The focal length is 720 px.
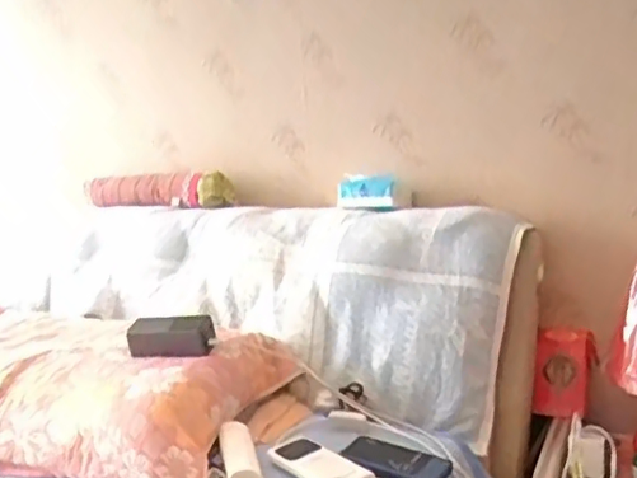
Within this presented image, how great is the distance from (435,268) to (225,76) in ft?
2.23

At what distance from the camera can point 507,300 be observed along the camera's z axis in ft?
3.80

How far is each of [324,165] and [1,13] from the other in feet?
3.52

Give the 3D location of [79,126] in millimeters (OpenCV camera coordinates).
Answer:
(-603, -284, 1820)

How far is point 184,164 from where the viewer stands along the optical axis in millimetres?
1675

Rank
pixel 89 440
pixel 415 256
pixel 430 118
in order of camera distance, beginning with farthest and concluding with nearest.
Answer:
pixel 430 118
pixel 415 256
pixel 89 440

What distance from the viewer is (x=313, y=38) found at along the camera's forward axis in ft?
4.68

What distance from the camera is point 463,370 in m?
1.11

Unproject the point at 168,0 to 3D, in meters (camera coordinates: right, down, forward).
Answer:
(-0.339, -0.538, 1.625)

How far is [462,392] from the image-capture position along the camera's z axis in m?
1.10

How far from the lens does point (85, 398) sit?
101.7 centimetres

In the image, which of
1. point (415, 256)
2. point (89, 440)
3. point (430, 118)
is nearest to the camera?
point (89, 440)

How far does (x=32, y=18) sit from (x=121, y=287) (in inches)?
34.73

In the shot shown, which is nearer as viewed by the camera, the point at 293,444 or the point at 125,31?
the point at 293,444

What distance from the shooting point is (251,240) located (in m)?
1.35

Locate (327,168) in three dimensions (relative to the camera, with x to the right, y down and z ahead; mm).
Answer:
(19, -148, 1508)

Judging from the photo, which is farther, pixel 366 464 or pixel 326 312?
pixel 326 312

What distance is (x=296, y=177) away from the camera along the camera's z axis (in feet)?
5.11

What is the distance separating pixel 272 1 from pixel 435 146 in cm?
45.0

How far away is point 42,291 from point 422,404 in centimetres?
83.5

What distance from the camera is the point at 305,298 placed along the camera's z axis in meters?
1.22

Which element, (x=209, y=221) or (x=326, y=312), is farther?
(x=209, y=221)

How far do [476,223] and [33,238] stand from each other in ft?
3.61
